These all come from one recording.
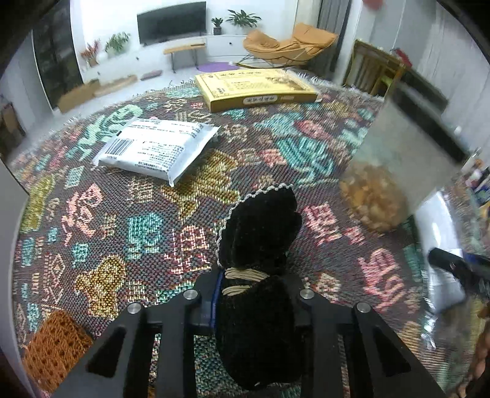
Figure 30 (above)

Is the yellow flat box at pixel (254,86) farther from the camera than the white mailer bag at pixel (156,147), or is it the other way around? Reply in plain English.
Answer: The yellow flat box is deeper.
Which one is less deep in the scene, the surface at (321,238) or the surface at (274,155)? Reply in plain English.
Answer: The nearer one is the surface at (321,238).
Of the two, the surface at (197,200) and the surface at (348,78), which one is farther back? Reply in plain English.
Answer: It would be the surface at (348,78).
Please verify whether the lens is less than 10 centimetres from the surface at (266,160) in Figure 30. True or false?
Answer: false
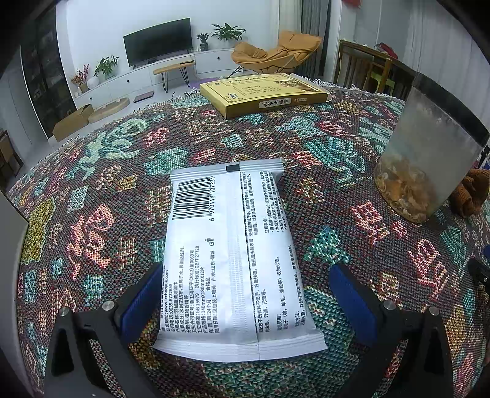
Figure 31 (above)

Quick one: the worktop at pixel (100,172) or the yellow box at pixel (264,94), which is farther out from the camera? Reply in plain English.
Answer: The more distant is the yellow box.
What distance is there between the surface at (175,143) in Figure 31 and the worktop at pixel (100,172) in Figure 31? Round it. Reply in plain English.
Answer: That's roughly 10 centimetres.
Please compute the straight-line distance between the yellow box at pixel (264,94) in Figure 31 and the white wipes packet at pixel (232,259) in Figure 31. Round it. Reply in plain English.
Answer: I'd say 24 centimetres.
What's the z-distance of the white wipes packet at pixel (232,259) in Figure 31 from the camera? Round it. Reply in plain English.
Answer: Its depth is about 9 centimetres.
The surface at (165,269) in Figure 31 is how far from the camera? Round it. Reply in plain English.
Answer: I'd say 9 centimetres.
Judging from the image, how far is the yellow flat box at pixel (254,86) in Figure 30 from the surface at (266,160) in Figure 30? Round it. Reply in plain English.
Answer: It's about 16 centimetres.
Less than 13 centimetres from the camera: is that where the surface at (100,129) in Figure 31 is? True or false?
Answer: false
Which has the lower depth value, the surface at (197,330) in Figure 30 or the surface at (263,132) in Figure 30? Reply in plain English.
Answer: The surface at (197,330) in Figure 30 is closer.
